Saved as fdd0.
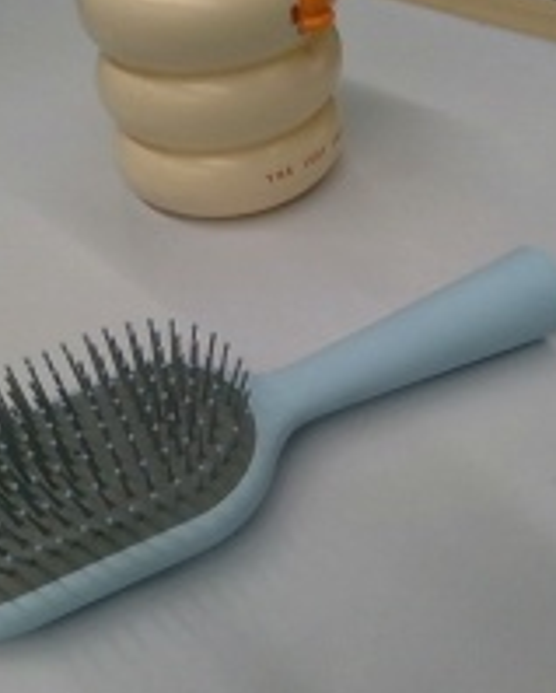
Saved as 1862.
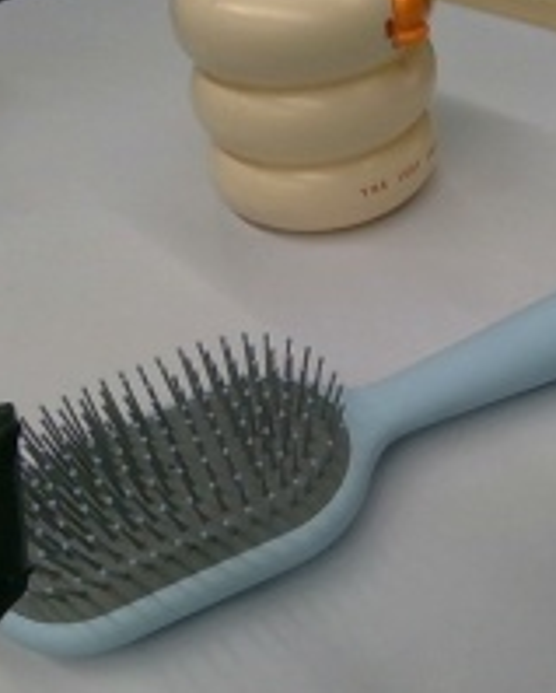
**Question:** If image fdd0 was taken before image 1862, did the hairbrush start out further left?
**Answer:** yes

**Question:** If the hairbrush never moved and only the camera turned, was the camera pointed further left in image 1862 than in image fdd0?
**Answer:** yes

